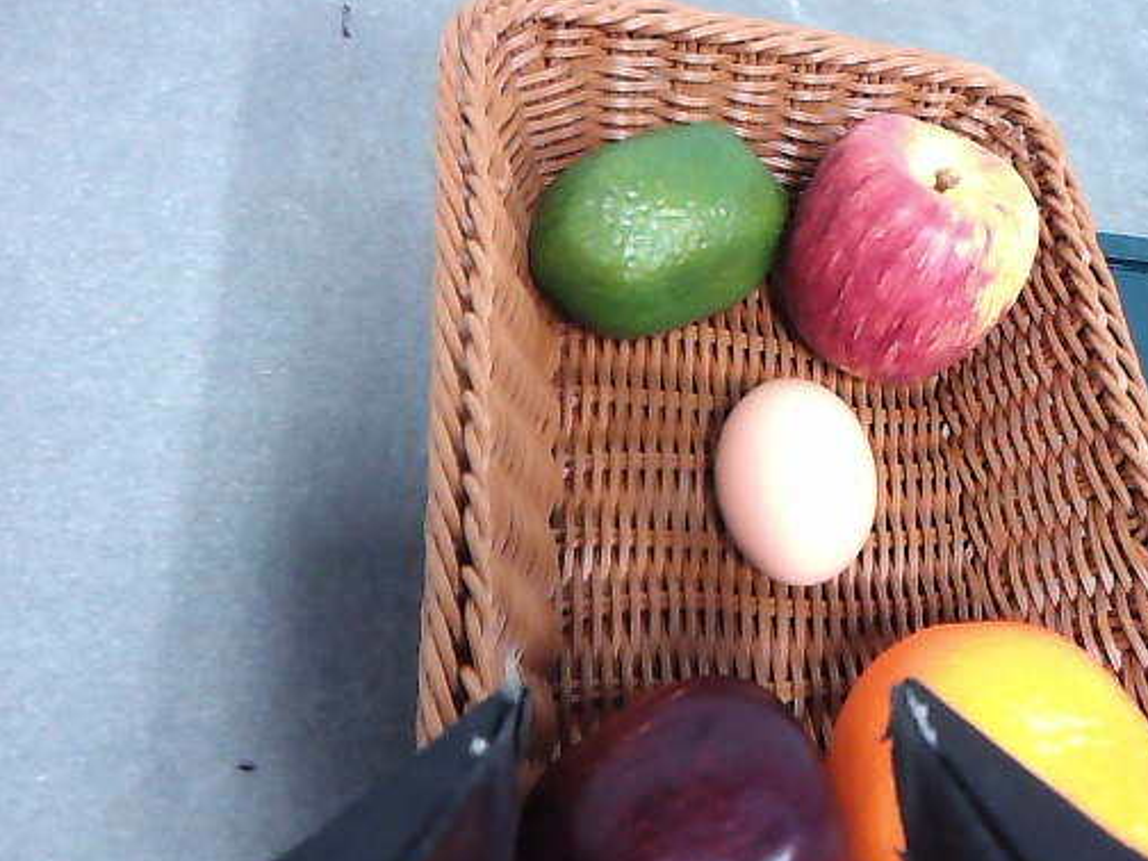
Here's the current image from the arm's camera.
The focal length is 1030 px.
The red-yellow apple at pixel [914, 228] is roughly 7 cm across.
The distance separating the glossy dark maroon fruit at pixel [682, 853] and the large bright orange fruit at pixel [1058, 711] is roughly 9 cm.
